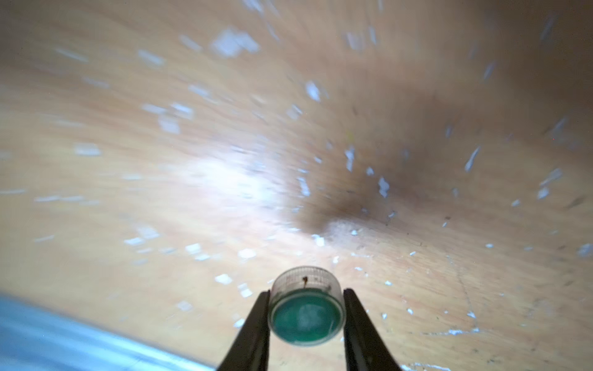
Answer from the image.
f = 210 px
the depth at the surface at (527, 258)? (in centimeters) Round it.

12 centimeters

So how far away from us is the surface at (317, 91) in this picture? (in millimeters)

103 millimeters

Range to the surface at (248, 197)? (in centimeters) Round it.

13 centimeters

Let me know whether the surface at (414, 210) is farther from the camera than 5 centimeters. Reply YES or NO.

YES

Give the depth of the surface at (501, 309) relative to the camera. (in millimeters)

137 millimeters

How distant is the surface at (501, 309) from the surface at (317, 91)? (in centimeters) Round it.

18 centimeters

